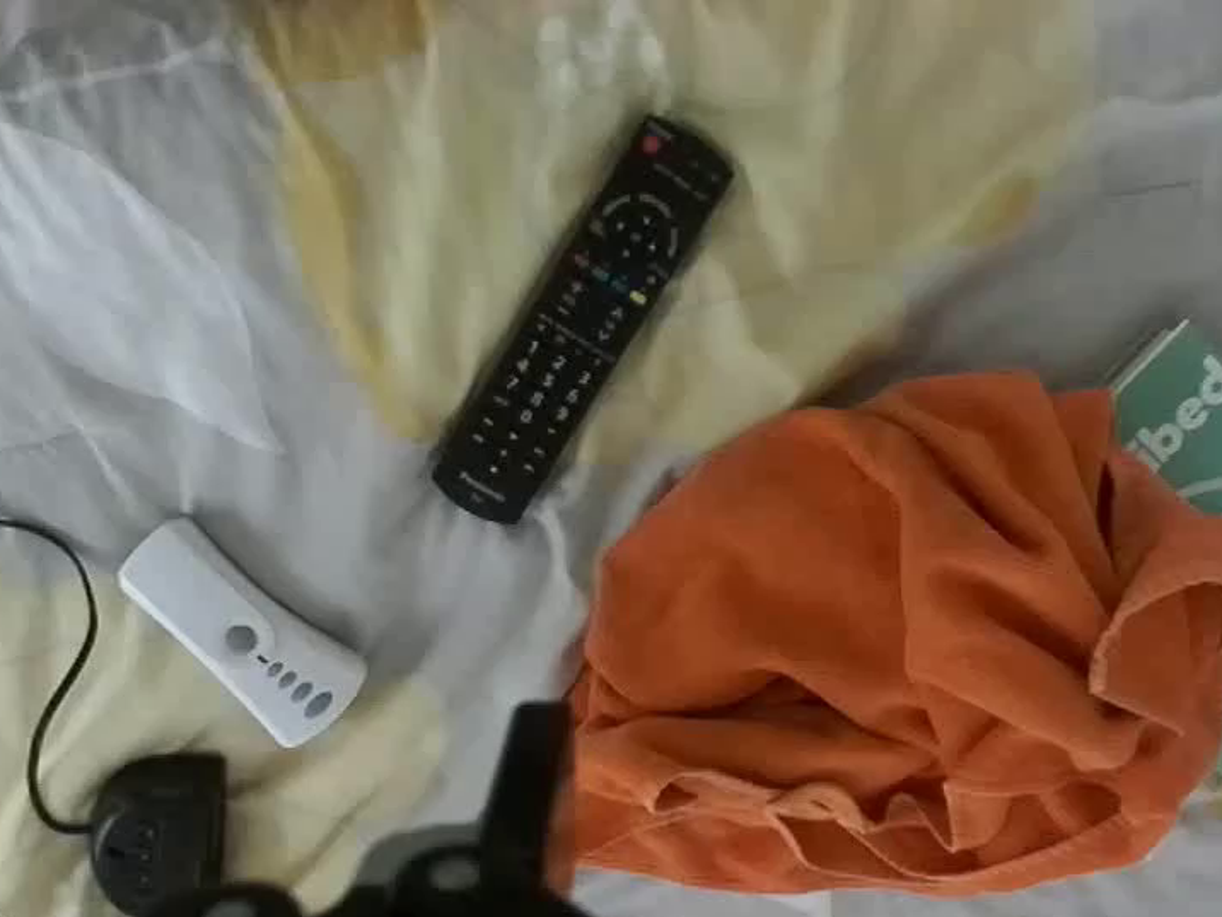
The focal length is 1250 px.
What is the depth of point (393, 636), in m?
0.676
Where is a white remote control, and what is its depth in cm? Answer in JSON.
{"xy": [273, 660], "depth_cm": 64.2}
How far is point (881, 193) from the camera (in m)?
0.614
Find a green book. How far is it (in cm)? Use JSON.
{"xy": [1198, 429], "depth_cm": 66.2}
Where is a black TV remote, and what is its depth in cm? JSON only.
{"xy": [623, 253], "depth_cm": 60.1}
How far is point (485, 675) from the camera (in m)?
0.688
